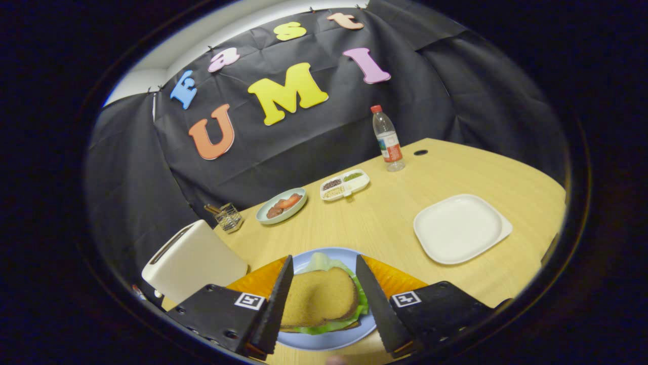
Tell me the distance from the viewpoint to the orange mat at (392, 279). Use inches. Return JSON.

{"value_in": 3.6}

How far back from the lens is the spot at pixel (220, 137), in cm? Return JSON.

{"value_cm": 75.4}

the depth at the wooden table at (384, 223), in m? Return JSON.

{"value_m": 0.300}

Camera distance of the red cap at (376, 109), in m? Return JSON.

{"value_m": 0.421}

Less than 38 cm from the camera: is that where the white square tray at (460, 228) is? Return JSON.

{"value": true}

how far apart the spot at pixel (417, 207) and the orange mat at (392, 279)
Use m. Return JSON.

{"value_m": 0.254}

